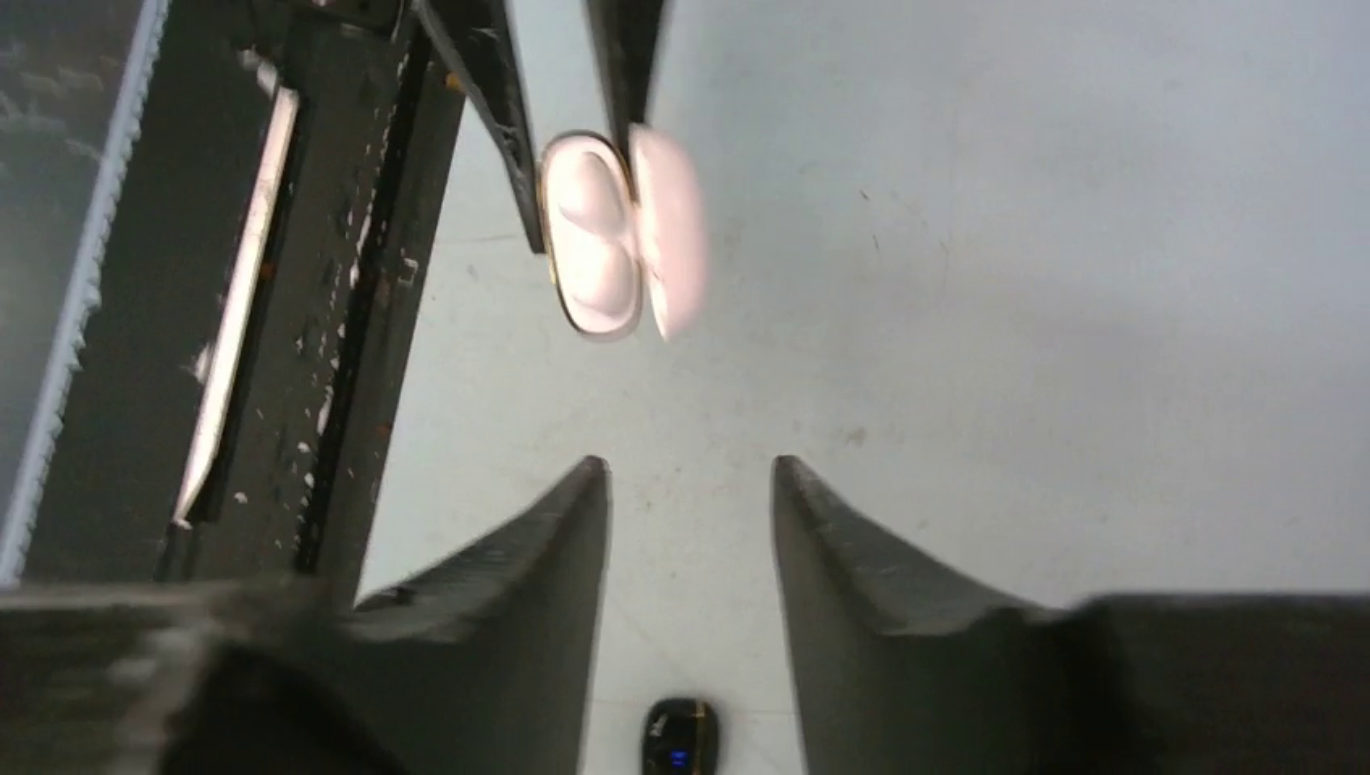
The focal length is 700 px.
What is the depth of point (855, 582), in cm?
8.2
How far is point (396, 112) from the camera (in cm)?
38.4
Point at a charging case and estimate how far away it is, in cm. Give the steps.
Pixel: (626, 230)
Endpoints: (615, 148), (637, 321)
Apparent size = √((637 − 615)² + (321 − 148)²) = 174 px
Actual size ≈ 4.5 cm
Depth = focal length × actual size ÷ apparent size = 700 × 4.5 ÷ 174 = 18.1 cm
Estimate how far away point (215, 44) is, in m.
0.362
